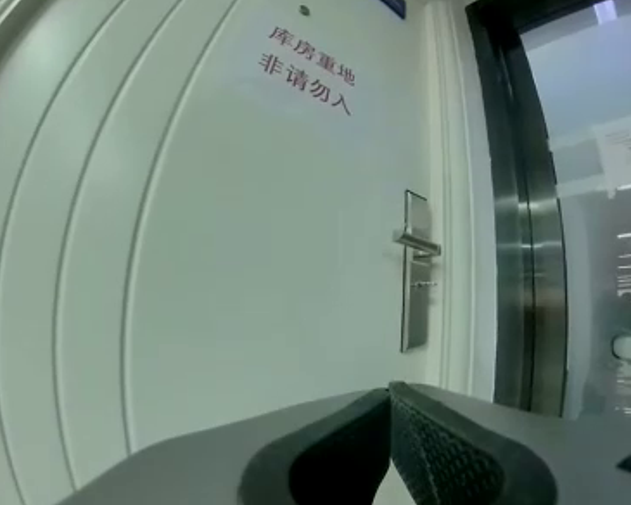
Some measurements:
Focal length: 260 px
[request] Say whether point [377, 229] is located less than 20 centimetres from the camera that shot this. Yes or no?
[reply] No
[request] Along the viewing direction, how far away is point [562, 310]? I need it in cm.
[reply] 54.4
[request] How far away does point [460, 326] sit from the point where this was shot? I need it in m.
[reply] 0.495
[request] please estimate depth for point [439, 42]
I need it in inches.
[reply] 26.2
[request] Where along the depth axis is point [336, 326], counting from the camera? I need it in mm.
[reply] 398
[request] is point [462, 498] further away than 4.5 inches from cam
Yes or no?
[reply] No
